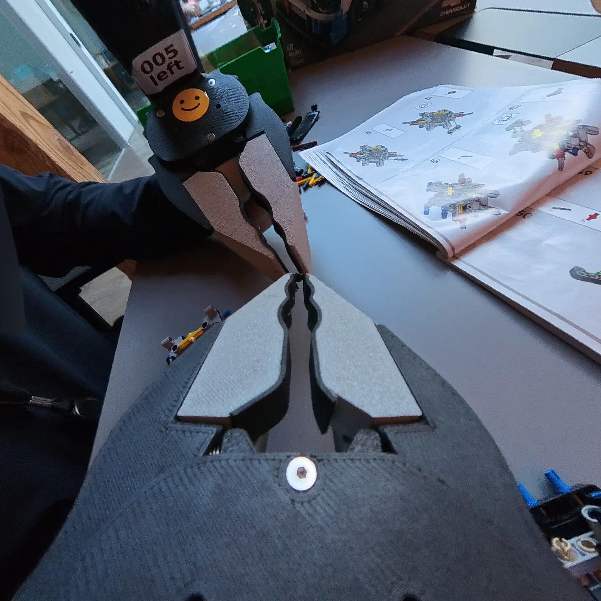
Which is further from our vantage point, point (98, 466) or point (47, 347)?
point (47, 347)

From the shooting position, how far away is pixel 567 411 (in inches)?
5.24

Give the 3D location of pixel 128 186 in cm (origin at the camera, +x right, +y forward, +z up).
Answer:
(-21.0, 30.8, 14.0)

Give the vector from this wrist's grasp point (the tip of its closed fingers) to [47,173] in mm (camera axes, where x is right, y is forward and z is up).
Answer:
(-331, 177, 152)

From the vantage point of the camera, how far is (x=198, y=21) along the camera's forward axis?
84.63 inches

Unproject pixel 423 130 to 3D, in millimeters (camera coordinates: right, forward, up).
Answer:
(147, 303, 204)

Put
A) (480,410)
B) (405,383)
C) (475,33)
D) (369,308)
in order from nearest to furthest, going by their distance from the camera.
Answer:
(405,383)
(480,410)
(369,308)
(475,33)

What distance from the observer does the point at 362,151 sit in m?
0.321

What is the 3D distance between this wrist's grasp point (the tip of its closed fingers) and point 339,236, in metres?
0.127

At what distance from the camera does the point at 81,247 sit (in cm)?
34.7

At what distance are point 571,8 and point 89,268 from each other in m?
0.827

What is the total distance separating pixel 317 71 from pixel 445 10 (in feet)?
0.827

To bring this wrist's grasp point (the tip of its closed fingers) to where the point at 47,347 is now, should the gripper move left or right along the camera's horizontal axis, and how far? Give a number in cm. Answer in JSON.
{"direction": "left", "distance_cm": 26.5}

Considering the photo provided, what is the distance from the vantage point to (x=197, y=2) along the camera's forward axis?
2818 millimetres

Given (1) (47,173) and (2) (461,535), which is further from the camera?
(1) (47,173)

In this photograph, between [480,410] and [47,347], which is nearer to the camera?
[480,410]

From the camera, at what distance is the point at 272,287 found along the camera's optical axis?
0.118 m

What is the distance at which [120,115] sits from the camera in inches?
156.03

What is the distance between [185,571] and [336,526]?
2.4cm

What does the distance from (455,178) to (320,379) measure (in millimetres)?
247

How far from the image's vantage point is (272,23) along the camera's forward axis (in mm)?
516

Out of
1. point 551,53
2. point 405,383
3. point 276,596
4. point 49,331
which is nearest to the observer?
point 276,596

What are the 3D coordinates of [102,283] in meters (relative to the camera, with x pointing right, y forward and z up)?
(-1.402, 1.782, 0.123)

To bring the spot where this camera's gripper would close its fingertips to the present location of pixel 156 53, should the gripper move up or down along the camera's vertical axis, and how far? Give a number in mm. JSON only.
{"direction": "up", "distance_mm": 128}

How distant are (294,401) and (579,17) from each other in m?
0.610

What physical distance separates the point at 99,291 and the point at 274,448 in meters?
2.071

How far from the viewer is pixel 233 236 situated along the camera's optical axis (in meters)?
0.157
